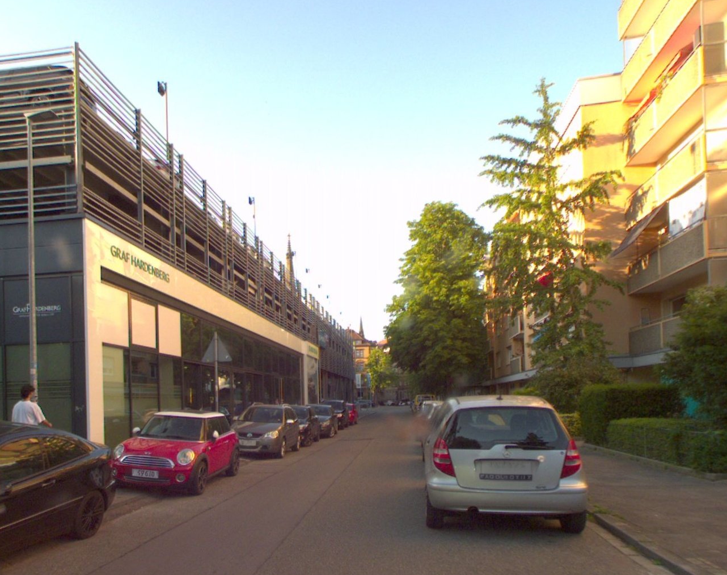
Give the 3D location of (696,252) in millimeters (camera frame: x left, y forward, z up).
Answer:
(-10684, 20661, 886)

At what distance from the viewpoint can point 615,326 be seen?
85.1ft

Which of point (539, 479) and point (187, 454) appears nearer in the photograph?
point (539, 479)

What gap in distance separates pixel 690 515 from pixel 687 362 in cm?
514

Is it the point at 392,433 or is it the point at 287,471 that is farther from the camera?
the point at 392,433

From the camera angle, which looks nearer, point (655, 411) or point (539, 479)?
point (539, 479)

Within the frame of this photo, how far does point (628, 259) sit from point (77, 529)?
83.8 feet

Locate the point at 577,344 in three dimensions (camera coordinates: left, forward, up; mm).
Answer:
(-7998, 22704, -2310)

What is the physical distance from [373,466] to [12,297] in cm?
933

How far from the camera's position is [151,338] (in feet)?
49.9

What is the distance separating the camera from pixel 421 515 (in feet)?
23.4

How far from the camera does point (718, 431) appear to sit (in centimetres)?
981

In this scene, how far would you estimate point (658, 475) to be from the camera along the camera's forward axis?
1012 cm

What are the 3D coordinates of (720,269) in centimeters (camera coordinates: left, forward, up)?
(-1109, 2001, 31)

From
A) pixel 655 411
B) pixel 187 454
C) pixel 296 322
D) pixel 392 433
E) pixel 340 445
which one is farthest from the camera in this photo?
pixel 296 322

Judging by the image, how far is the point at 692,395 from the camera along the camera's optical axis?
11.5 meters

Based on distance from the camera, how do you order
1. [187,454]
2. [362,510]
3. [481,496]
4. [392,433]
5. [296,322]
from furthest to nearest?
[296,322], [392,433], [187,454], [362,510], [481,496]

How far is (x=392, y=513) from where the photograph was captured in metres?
7.13

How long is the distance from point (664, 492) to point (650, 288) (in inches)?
722

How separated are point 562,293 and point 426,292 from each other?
1957cm

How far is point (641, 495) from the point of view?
27.2 feet

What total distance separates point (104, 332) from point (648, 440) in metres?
12.4

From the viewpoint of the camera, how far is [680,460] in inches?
428
